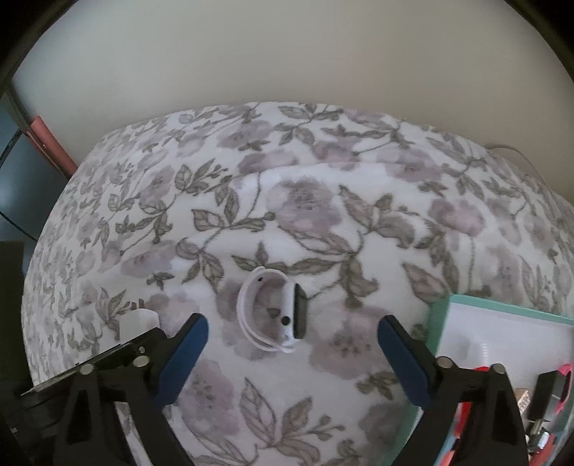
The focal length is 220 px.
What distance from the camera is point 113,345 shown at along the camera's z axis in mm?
167

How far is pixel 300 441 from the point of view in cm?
12.1

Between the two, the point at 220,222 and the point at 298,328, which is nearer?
the point at 298,328

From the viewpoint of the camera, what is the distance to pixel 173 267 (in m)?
0.192

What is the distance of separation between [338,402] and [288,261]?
0.118 meters

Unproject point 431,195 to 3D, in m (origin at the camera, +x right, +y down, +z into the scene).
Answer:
(0.142, -0.058, 0.186)

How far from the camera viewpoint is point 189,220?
0.710ft

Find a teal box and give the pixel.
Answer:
(502, 330)

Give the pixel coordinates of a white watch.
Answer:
(274, 314)

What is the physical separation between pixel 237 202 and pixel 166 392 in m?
0.185

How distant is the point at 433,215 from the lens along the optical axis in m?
0.177

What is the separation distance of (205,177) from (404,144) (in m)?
0.244

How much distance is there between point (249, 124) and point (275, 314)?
0.850 feet

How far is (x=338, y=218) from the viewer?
0.619 feet

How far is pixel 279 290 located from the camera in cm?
17.2

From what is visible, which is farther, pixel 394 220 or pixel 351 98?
pixel 351 98

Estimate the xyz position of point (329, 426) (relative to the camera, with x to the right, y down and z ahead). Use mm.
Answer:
(28, 128, 124)

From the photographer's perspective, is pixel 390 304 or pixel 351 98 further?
pixel 351 98

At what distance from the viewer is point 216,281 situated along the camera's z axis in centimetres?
18.2
